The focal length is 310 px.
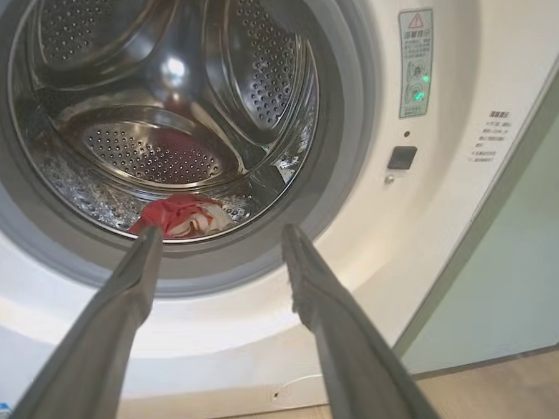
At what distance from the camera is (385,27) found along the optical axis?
220 mm

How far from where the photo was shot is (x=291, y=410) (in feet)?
1.826

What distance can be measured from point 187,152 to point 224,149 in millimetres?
74

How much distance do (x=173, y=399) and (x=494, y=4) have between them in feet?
1.785

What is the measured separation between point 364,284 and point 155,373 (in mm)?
279

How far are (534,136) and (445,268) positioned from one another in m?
0.175

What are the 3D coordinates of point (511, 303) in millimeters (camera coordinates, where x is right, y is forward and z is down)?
(340, 502, 138)

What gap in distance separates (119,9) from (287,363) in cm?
58.1

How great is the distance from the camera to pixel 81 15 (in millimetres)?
408

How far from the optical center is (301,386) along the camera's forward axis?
48.6cm

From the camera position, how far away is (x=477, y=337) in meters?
0.543

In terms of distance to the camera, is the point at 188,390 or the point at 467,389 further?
the point at 467,389

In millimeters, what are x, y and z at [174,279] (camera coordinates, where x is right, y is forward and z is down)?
(-114, 323, 76)

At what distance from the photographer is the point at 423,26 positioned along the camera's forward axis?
0.227m

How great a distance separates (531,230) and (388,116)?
0.865 ft

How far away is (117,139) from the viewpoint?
52.3 centimetres

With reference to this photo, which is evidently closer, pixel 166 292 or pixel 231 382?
pixel 166 292

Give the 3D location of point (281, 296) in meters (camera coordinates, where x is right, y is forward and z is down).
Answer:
(0.001, 0.370, 0.102)

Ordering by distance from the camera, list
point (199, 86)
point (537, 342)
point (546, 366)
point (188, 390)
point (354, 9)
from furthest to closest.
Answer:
1. point (546, 366)
2. point (537, 342)
3. point (199, 86)
4. point (188, 390)
5. point (354, 9)

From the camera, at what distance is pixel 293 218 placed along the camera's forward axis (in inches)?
12.57

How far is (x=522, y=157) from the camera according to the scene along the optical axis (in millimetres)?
325

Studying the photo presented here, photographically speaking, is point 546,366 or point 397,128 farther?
point 546,366

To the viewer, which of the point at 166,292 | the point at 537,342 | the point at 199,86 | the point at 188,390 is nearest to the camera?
the point at 166,292
